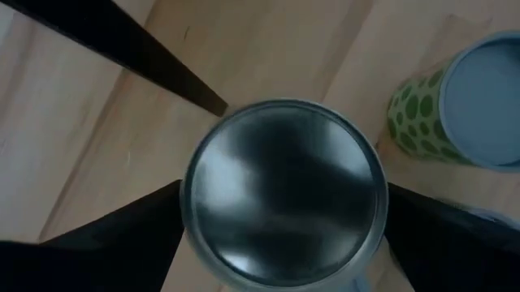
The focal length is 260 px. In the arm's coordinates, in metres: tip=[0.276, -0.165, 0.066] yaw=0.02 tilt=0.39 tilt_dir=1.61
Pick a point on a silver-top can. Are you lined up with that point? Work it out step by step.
Silver-top can: at (284, 191)
Where the gripper would land: (286, 194)
Offset right in the image ≈ -0.003 m
Offset up in the image ≈ 0.004 m
Image right, in the arm's axes = (cos(yaw), sin(yaw)) = (cos(0.02), sin(0.02)) = (1.000, 0.020)
Image up, in the arm's axes = (-sin(yaw), cos(yaw)) = (-0.020, 1.000)
Move = offset right * image right + offset up * image up = -0.003 * (1.000, 0.020) + 0.004 * (-0.020, 1.000) = (-0.003, 0.004) m
Goal = tip + move = (0.276, -0.165) + (-0.003, 0.004) = (0.273, -0.161) m
Distance to move = sqrt((-0.003)^2 + 0.004^2) = 0.005 m
Lined up (within 0.02 m)? 0.005 < 0.02, so yes
